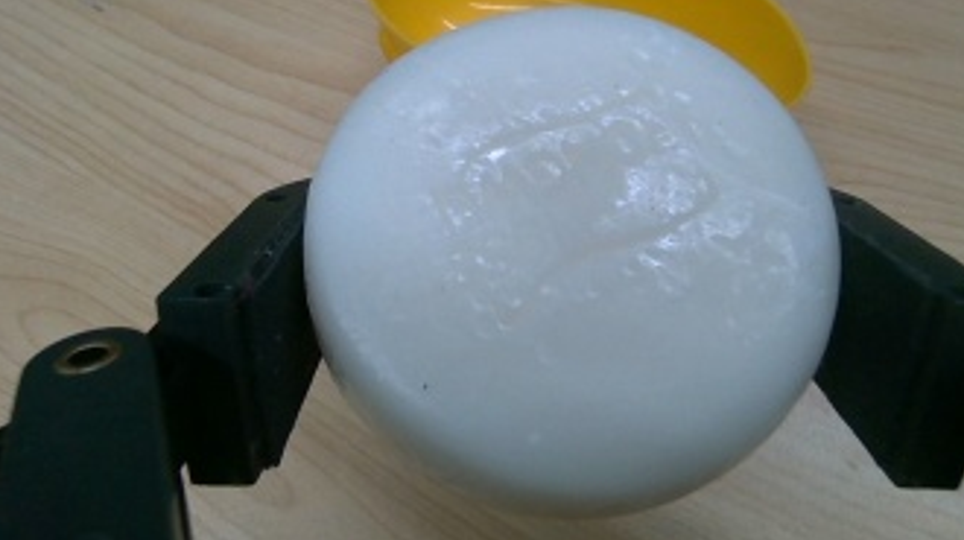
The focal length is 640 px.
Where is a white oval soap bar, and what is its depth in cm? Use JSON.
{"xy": [574, 246], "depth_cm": 7.2}
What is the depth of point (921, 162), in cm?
20.7
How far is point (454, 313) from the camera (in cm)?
7.0
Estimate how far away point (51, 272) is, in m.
0.197
